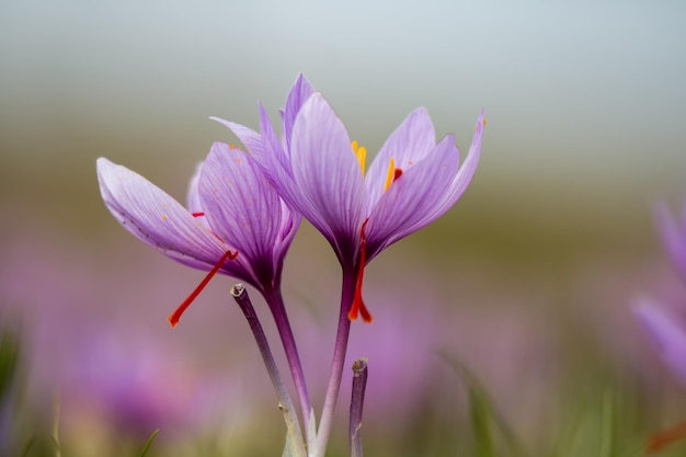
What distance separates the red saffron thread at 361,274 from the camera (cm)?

Roughly 32.7 cm.

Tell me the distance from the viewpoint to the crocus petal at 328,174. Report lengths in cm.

Approximately 31.3 cm.

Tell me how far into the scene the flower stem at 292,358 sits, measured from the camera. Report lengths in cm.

33.2 cm.

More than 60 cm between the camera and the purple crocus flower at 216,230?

no

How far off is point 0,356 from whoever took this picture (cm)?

Looks like 35.4 cm.

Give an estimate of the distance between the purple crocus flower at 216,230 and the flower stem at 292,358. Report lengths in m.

Best guess: 0.038 m.

